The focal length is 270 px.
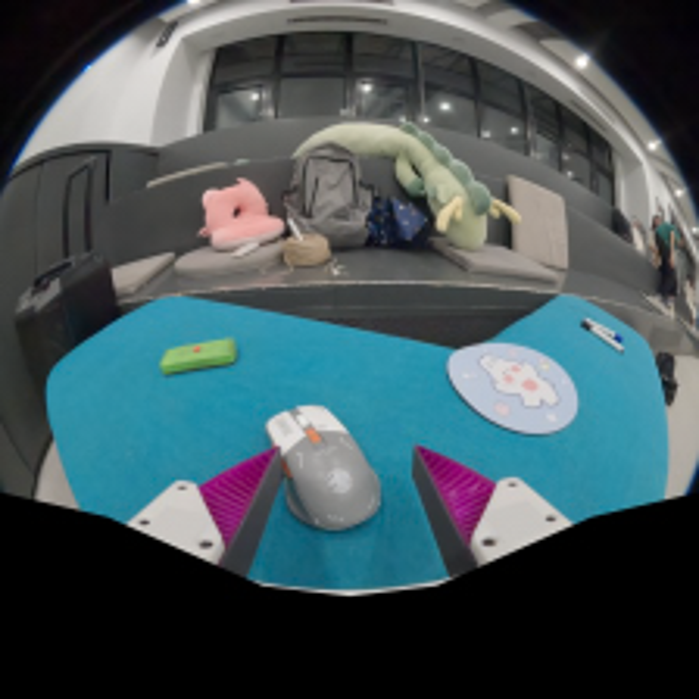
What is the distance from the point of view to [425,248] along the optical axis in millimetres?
1113

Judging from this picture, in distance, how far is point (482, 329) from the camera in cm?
75.0

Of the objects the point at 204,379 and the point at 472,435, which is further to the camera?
the point at 204,379

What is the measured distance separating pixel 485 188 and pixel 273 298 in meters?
0.79

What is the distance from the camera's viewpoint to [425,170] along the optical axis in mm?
894

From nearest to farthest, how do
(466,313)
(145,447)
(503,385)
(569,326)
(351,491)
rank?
1. (351,491)
2. (145,447)
3. (503,385)
4. (569,326)
5. (466,313)

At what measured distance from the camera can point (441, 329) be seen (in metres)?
0.74

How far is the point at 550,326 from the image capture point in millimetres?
481

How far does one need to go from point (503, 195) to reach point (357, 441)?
56.41 inches

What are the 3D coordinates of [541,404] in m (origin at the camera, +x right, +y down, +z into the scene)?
(0.232, 0.067, 0.266)

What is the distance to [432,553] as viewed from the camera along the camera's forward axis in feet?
0.48

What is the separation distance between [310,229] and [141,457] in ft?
2.81

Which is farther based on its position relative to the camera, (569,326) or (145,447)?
(569,326)

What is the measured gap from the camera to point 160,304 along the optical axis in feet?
1.77

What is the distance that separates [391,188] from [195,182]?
0.88 meters

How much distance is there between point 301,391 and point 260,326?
0.20m

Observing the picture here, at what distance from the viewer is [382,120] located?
126.6 centimetres

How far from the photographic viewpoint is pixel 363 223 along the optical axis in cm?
92.4

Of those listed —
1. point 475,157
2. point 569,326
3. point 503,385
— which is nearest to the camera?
point 503,385

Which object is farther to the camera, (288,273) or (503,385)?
(288,273)

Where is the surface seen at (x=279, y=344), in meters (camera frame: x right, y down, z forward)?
(-0.103, -0.005, 0.392)

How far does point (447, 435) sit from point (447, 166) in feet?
3.37

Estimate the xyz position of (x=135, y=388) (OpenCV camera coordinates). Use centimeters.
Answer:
(-29.3, 5.5, 28.4)
